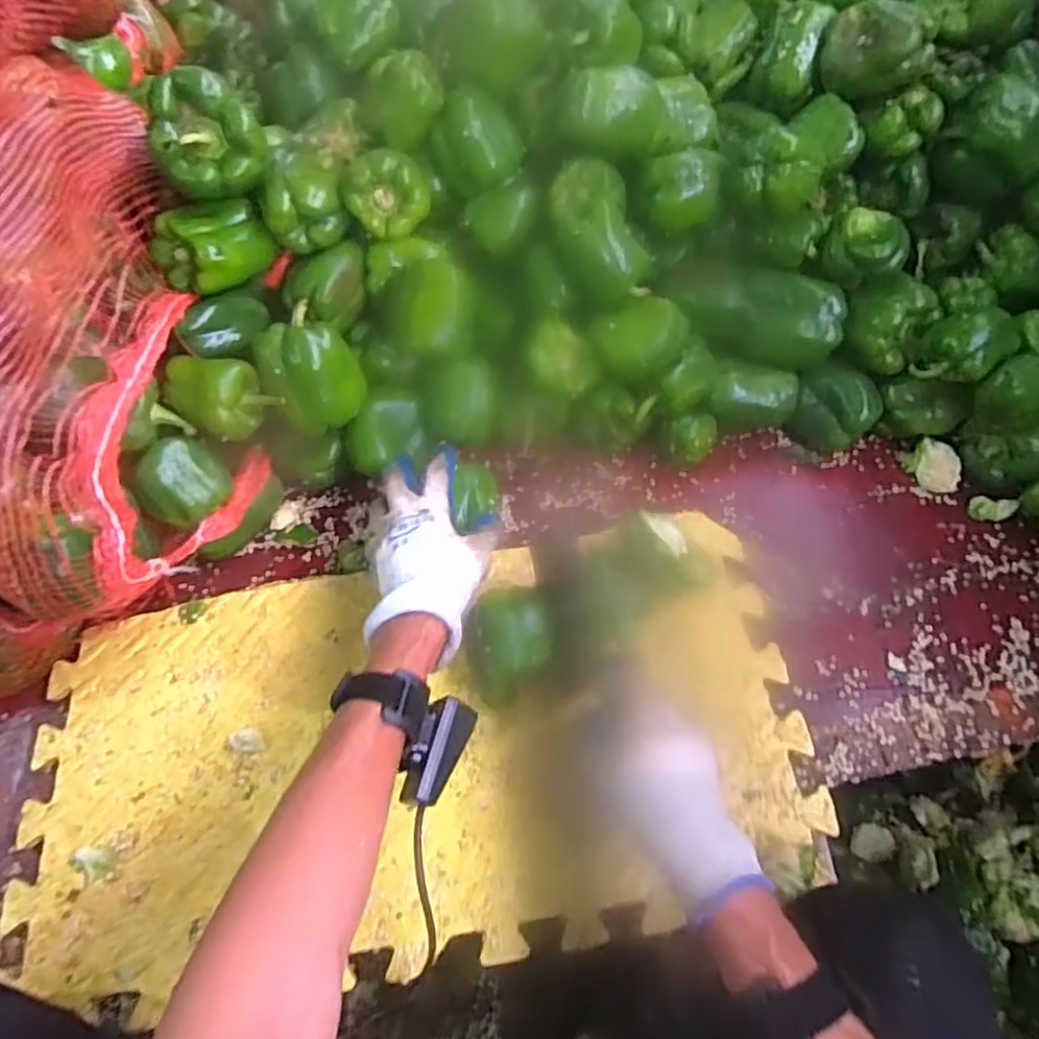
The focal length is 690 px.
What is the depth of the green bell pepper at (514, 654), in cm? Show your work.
Endpoints: (507, 586), (507, 706)
Real size ≈ 9.5 cm
Size in the image = 706 − 586 = 120 px
Depth = focal length × real size ÷ size in the image = 690 × 9.5 ÷ 120 = 54.6 cm
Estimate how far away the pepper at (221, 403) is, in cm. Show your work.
Endpoints: (163, 400), (280, 400)
Real size ≈ 9.7 cm
Size in the image = 280 − 163 = 117 px
Depth = focal length × real size ÷ size in the image = 690 × 9.7 ÷ 117 = 57.2 cm
